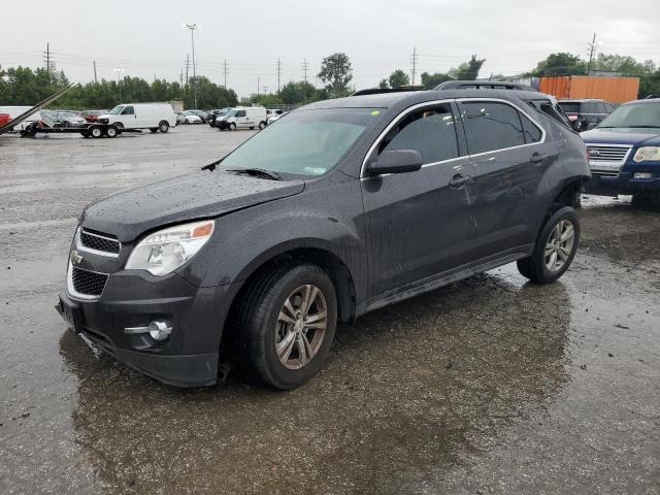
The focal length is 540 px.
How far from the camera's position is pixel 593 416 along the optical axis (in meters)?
3.08

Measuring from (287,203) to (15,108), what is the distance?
43.2 m

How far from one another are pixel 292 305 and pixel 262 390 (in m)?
0.57

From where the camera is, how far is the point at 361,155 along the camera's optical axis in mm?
3680

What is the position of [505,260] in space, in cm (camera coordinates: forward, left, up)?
(477, -155, -11)

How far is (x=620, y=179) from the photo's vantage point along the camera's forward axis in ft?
29.2

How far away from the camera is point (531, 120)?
5.04 meters

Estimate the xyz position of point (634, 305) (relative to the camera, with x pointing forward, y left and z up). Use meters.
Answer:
(4.84, -2.72, -0.52)

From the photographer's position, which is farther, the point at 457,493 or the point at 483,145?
the point at 483,145

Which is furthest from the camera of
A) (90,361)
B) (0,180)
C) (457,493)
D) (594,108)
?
(594,108)

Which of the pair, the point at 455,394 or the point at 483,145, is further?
the point at 483,145

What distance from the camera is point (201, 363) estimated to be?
294cm

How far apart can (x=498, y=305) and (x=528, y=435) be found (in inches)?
80.8

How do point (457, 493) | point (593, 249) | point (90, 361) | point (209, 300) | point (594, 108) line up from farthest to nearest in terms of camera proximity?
point (594, 108)
point (593, 249)
point (90, 361)
point (209, 300)
point (457, 493)

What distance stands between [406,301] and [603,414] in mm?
2027

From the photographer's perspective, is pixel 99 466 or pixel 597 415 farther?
pixel 597 415

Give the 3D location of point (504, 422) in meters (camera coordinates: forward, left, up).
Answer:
(3.01, -0.97, -0.97)

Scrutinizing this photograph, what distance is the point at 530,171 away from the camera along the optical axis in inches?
189

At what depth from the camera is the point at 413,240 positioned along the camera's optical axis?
3.86m

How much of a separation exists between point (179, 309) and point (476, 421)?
5.71ft

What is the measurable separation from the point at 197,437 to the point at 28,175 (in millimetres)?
13120

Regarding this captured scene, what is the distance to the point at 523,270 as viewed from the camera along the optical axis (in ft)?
17.5

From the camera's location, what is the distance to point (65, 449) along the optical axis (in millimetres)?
2740
